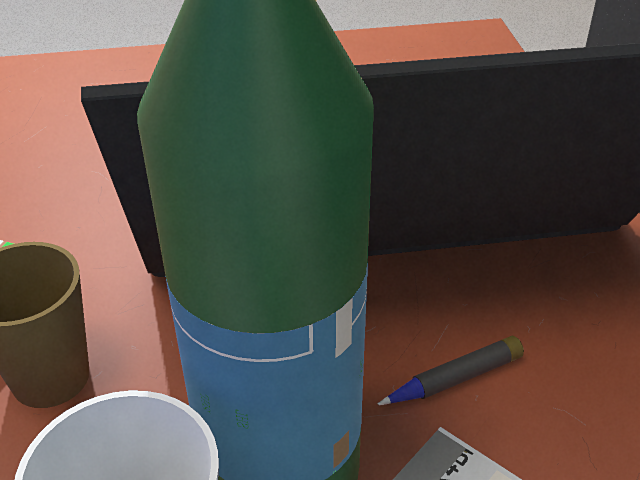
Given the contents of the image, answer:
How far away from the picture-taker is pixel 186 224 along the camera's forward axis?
29.5 cm

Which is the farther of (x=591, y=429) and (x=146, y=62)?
(x=146, y=62)

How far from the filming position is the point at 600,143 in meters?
0.473

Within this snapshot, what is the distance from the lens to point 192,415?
13.62 inches

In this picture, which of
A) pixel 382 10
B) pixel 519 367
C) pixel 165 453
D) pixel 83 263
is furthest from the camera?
pixel 382 10

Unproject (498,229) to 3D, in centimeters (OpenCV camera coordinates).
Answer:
(12.6, -0.7, 57.5)

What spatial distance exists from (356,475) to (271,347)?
0.483 feet

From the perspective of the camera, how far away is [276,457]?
1.237 feet

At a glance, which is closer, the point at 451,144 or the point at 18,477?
the point at 18,477

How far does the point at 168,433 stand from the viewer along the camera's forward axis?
36.4cm

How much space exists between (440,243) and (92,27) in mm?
2383

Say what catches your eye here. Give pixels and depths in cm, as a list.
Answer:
- cup (46, 338): 44.3 cm

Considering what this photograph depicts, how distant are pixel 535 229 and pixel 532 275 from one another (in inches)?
1.41

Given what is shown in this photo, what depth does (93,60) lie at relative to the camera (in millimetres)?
810

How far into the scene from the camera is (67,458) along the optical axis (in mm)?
354

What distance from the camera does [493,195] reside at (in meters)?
0.520

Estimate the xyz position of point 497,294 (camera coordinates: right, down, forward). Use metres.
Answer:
(0.122, 0.037, 0.556)

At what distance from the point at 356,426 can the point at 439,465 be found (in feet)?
0.184
